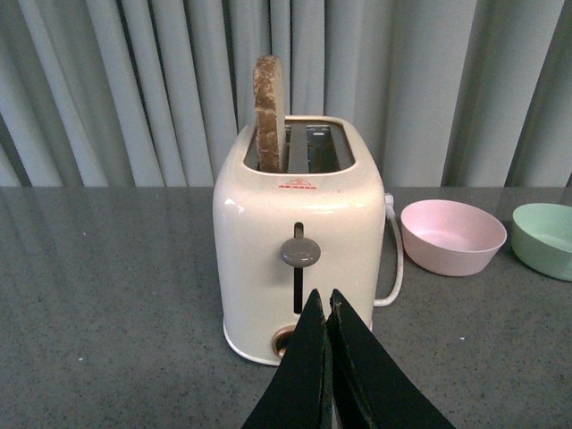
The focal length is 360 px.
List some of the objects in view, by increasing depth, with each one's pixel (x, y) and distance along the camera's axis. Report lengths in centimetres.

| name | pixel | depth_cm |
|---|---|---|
| white toaster | [318, 223] | 22.1 |
| bread slice | [268, 82] | 26.9 |
| pink bowl | [442, 237] | 46.6 |
| green bowl | [542, 233] | 46.7 |
| gray curtain | [472, 93] | 55.7 |

